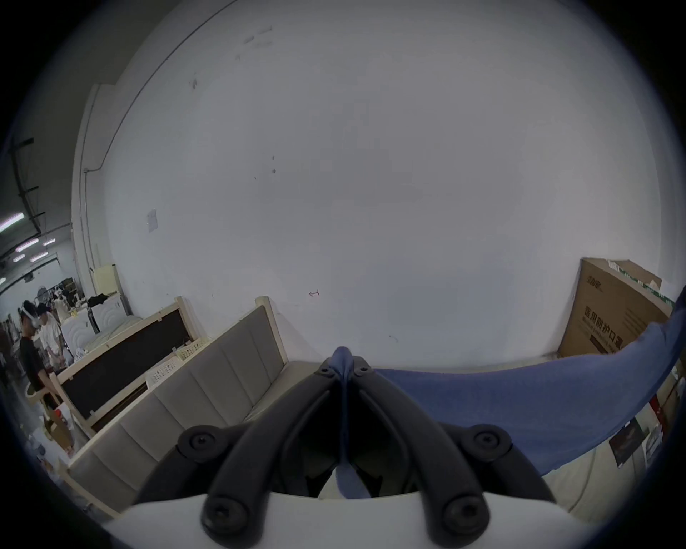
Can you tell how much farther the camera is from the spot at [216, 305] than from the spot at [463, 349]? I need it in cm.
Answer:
34.2 cm
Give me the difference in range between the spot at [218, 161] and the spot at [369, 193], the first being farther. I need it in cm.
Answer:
11.4 cm
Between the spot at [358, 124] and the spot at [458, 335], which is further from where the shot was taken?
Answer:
The spot at [458, 335]
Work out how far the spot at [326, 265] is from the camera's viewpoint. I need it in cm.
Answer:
81.4 cm
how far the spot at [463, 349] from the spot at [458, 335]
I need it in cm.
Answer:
8.9 cm
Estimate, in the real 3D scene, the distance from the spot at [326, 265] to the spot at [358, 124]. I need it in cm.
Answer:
56.0 cm
